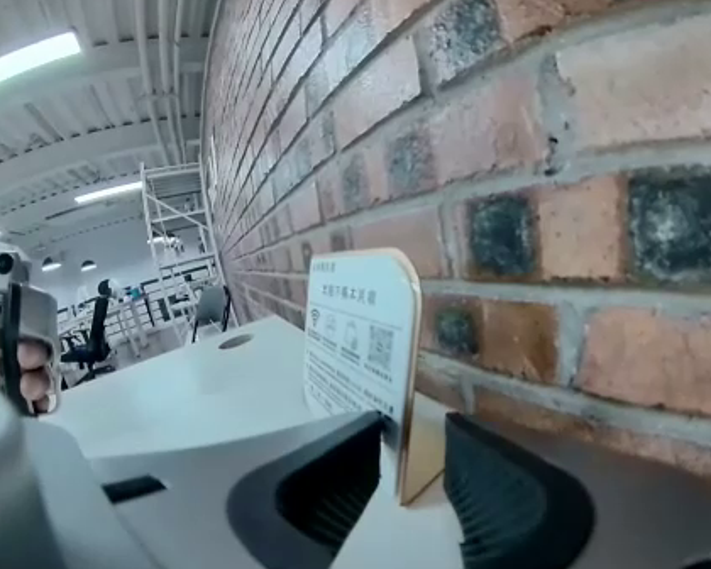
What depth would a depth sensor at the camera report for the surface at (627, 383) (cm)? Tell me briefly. I'd estimate 7.4 centimeters.
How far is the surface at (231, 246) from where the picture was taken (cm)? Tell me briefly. About 135.9 centimeters.
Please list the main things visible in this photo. Sign, white table, brick wall, chairs, scaffold, ceiling lights, gripper
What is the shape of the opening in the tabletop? Round
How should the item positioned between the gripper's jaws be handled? Grip it gently by its thin edges and keep it upright to avoid bending or scratching it.
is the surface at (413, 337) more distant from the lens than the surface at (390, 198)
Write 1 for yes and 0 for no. 0
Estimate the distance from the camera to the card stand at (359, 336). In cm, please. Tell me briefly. It's about 12.5 centimeters away.
